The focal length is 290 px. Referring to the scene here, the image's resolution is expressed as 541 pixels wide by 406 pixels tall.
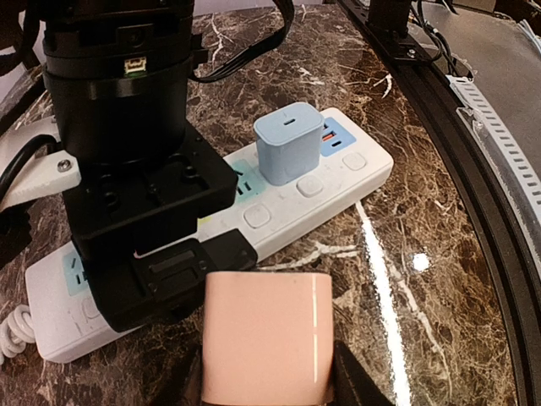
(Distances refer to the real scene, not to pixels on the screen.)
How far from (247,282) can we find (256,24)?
17.93 inches

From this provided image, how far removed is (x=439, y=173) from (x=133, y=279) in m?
0.254

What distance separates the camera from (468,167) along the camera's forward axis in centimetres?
23.2

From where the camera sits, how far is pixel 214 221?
188 mm

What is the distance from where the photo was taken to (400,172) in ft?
0.771

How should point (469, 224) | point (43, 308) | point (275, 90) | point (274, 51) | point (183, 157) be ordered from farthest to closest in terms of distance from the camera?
point (274, 51) > point (275, 90) > point (469, 224) > point (43, 308) > point (183, 157)

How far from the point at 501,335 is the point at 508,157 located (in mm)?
189

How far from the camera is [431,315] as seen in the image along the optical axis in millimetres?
169

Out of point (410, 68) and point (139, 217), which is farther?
point (410, 68)

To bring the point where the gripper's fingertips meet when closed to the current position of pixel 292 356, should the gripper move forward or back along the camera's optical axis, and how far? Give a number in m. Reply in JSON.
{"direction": "back", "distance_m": 0.017}

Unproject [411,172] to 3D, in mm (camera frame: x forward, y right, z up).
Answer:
(233, 131, 28)

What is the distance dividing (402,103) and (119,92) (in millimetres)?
297

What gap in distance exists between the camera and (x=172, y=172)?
0.351ft

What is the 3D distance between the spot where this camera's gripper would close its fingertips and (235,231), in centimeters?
5.7

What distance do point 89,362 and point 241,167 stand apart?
18.7 cm

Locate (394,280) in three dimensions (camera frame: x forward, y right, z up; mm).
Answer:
(186, 92, -54)

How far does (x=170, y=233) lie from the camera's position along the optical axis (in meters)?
0.103

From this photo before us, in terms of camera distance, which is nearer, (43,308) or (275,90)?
(43,308)

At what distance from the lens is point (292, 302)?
83 millimetres

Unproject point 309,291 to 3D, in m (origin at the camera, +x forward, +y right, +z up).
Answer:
(0.085, 0.014, -0.026)

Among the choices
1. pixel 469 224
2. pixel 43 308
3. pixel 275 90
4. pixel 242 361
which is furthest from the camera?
pixel 275 90

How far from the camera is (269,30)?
1.295ft

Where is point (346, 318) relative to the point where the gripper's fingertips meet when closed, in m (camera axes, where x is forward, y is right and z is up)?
(0.083, 0.052, -0.021)

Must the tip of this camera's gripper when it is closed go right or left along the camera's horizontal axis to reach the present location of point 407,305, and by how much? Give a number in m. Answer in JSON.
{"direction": "right", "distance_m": 0.097}

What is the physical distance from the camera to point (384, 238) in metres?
0.204

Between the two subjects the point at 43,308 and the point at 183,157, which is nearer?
the point at 183,157

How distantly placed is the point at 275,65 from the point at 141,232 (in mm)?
307
